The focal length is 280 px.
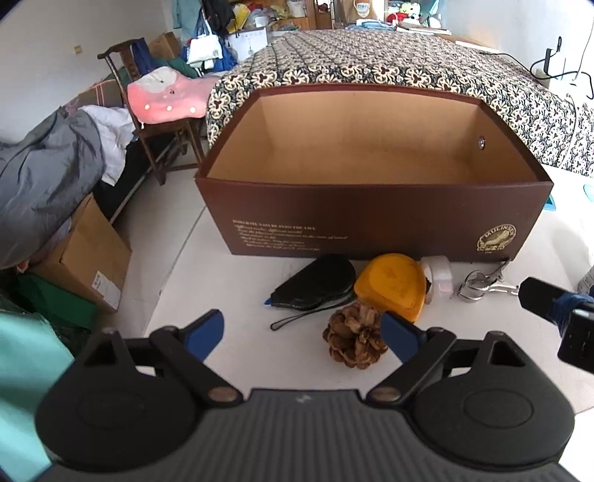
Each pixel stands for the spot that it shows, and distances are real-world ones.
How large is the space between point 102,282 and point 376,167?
3.763ft

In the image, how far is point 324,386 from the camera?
199mm

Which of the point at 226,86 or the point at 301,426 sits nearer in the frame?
the point at 301,426

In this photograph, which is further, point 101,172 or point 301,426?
point 101,172

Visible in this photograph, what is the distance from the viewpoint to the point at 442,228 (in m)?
0.21

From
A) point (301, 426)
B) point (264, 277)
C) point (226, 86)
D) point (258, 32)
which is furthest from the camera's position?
point (258, 32)

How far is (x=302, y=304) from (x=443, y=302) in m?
0.13

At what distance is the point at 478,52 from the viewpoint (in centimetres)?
57.3

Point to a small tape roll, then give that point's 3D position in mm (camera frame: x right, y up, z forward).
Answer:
(440, 276), at (111, -25, 210)

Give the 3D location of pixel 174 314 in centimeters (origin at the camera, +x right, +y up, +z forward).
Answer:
(-13.4, -6.9, 25.2)

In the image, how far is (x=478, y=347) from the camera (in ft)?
0.26

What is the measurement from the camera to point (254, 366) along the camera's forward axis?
215 mm

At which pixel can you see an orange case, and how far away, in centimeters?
[394,287], 22.6 centimeters

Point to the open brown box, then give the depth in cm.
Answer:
(371, 226), 21.6 cm

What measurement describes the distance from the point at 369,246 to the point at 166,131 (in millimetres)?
1446

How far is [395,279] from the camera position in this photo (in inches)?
9.07

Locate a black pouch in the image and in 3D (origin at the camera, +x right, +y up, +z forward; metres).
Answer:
(319, 284), at (0.012, -0.034, 0.244)

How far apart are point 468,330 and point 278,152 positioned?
13.39 inches

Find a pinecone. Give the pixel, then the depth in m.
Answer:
(355, 339), 0.194 m

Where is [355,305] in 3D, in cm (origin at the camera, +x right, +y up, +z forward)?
(3.8, -4.5, 20.7)

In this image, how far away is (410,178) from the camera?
340 mm

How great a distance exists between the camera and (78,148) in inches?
35.96
